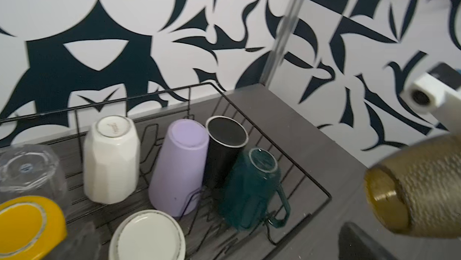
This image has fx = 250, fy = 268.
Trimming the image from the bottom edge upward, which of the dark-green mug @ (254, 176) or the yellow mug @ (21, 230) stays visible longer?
the dark-green mug

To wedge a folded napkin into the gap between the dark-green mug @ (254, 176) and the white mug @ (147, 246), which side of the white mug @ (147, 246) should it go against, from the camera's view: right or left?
right

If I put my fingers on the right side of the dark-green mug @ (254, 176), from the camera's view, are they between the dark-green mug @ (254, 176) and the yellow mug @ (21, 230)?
no

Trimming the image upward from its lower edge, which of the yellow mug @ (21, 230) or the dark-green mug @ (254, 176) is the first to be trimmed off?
the yellow mug

